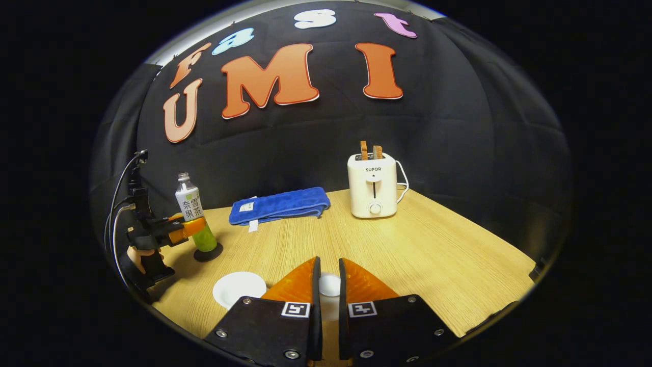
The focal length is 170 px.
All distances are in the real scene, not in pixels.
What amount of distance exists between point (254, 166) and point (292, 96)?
347 mm

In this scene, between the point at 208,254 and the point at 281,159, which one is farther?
the point at 281,159

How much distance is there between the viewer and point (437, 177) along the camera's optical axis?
0.62 m

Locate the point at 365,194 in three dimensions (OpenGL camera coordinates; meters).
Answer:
(0.100, -0.019, -0.408)

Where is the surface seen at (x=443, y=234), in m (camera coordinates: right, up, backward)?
(0.253, -0.114, -0.272)

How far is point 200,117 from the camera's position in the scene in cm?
47.4

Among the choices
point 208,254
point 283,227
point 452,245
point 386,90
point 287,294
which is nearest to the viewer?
point 287,294

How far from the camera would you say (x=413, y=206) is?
0.44m

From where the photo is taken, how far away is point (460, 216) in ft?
1.01

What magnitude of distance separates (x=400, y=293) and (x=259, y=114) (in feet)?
2.28

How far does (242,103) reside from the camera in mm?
488

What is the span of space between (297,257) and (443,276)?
0.28 meters

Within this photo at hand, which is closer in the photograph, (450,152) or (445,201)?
(450,152)

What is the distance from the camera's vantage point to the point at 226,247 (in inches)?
13.87

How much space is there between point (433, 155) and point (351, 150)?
38.2cm

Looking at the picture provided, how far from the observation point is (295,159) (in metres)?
0.61

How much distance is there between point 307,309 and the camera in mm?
63

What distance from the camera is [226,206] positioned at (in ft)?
2.19

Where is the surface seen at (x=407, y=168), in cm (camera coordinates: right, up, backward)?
(36.3, 9.6, -66.0)

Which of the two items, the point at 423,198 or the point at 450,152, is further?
the point at 450,152

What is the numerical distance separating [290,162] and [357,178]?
12.52 inches

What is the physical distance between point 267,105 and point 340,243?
0.57m

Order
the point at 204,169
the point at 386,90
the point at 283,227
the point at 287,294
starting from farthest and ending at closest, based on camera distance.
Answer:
the point at 204,169, the point at 386,90, the point at 283,227, the point at 287,294
